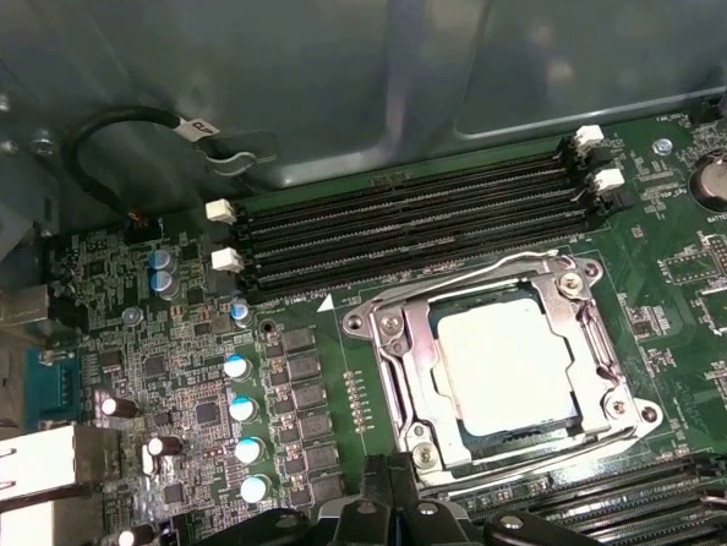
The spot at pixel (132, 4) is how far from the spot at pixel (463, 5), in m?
0.090 m
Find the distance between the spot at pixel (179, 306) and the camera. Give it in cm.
18.6 cm
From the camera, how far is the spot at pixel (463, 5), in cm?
14.3 cm
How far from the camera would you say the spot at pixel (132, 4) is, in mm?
121 mm
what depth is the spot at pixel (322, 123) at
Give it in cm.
18.0 cm
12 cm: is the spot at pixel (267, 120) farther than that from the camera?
Yes
